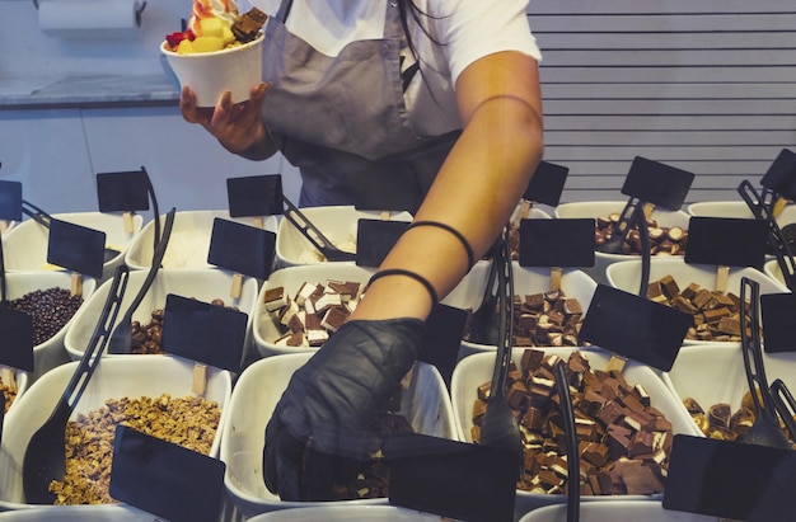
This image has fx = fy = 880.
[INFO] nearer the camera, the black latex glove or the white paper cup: black latex glove
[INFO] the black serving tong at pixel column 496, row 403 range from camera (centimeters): 98.1
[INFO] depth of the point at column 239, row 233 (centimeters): 123.5
